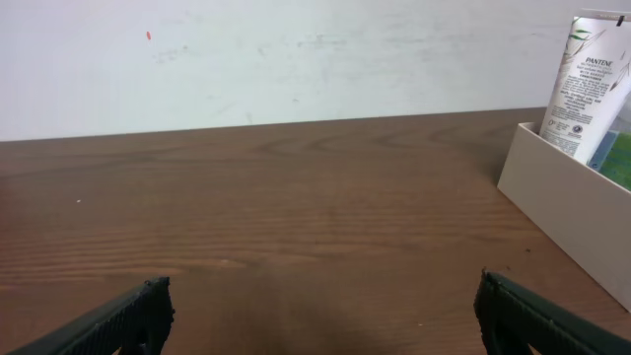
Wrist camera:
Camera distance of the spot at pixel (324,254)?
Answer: ~32.8 cm
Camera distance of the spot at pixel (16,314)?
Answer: ~27.7 cm
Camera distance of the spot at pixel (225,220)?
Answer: ~37.8 cm
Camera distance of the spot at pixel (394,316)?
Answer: ~26.7 cm
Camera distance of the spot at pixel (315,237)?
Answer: ~34.9 cm
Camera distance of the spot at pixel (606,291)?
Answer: ~28.3 cm
